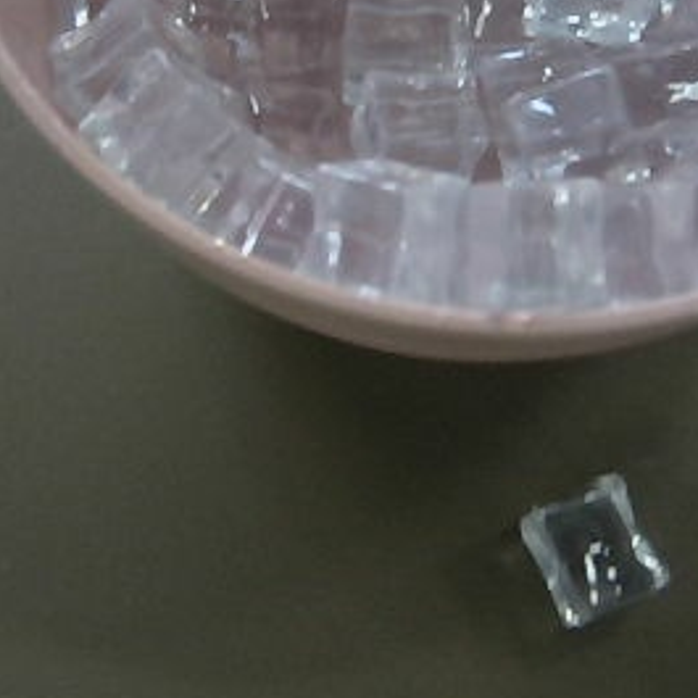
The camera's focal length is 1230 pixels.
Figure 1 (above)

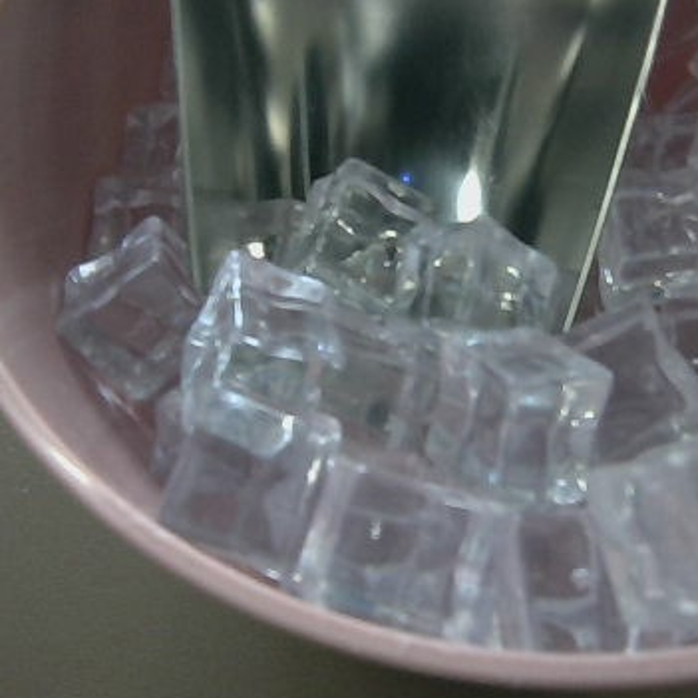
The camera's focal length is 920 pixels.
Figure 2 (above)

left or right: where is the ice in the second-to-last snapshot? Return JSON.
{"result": "right"}
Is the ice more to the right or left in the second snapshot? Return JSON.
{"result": "left"}
